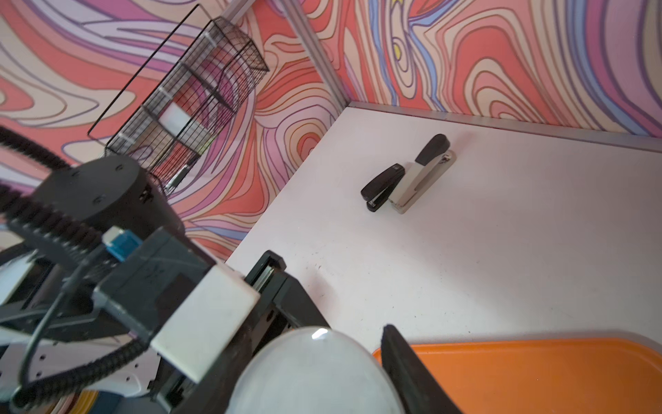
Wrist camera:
Input: To aim straight at the orange tray at 564,375, how far up or down in the gripper's frame should the gripper travel (centimeters)?
Output: down 17.9 cm
Input: Estimate how far the orange tray at 564,375 sits to the left or right of the gripper tips. Report lengths in centimeters.
Output: right 26.6 cm
Input: how far ahead of the gripper tips is the orange tray at 564,375 along its axis
Report lengths in centimeters.
Output: approximately 8.9 cm
